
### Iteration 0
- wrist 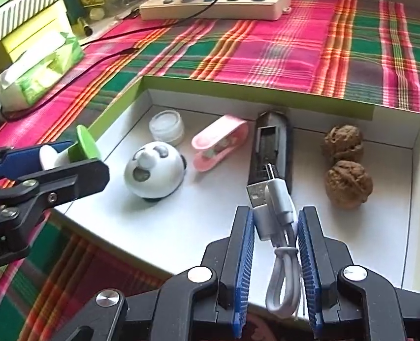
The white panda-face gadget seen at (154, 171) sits 20.7 cm from the camera.

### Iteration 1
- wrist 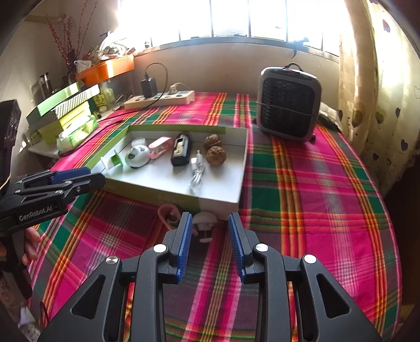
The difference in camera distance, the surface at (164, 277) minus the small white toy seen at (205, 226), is -9.2 cm.
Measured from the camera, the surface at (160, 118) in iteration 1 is 38.5 cm away.
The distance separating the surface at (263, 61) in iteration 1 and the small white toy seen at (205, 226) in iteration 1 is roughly 58.5 cm.
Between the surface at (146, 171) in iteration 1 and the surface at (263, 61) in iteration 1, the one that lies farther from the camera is the surface at (263, 61) in iteration 1.
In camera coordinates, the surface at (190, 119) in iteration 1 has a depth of 36.0 cm.
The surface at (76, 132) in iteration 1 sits 33.0 cm from the camera.
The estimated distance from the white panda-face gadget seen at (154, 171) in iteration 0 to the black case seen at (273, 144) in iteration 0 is 8.2 cm.
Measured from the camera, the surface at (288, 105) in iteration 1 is 23.2 cm away.
